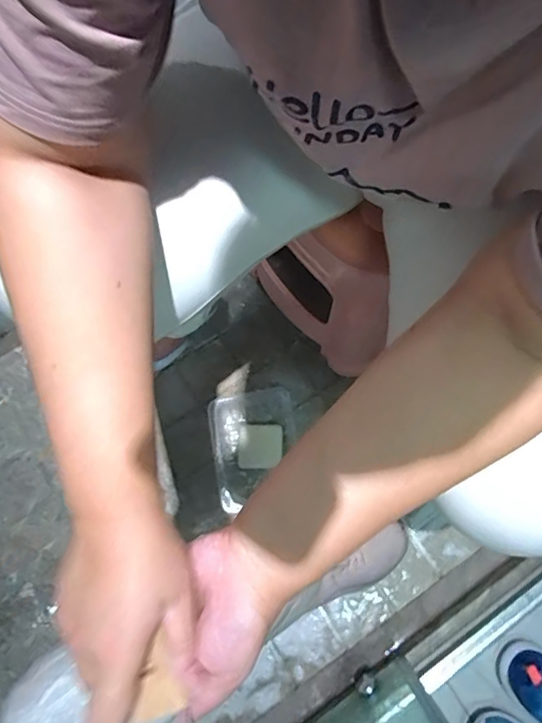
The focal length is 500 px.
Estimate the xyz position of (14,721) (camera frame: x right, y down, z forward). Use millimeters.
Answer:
(-179, 252, 386)

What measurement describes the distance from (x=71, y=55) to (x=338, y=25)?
0.415ft

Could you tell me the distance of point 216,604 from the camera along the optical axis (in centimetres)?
34.9

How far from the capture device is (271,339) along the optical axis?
931 millimetres

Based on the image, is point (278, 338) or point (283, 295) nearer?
point (283, 295)

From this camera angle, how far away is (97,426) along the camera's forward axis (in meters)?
0.318

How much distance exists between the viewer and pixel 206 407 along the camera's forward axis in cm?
87.3

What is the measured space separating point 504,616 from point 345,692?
0.895 ft

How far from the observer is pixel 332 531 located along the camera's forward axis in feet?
1.083

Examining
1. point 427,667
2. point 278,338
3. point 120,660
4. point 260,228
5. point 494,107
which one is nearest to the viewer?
point 494,107

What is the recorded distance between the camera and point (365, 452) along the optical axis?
0.322 m

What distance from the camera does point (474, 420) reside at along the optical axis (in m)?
0.300

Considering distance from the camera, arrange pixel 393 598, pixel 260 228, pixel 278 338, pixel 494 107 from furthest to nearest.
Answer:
pixel 278 338, pixel 393 598, pixel 260 228, pixel 494 107

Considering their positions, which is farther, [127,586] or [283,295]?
[283,295]

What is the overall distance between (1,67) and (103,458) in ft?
0.722

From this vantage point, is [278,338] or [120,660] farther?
[278,338]

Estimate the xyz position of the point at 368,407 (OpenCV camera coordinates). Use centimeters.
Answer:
(6.5, 3.0, 32.8)

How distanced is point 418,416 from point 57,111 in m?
0.267

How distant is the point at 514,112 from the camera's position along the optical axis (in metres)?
0.212

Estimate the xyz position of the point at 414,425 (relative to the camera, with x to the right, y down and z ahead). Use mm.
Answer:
(90, 39, 312)

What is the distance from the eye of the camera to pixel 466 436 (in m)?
0.303

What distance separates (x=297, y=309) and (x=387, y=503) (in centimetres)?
50.0

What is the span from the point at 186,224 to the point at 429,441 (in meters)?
0.255
